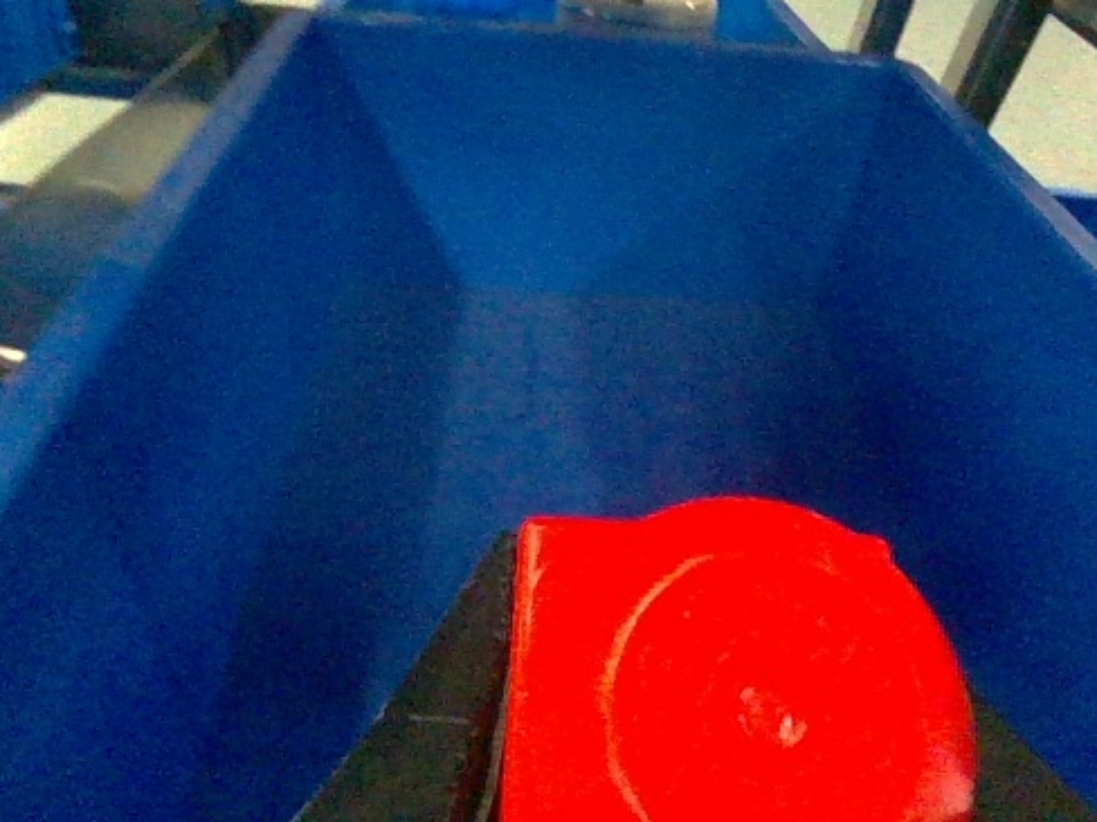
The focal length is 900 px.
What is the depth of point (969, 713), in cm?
6.7
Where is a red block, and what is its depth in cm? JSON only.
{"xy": [733, 697], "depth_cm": 6.3}
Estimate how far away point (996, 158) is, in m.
0.415
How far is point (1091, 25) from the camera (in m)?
0.731
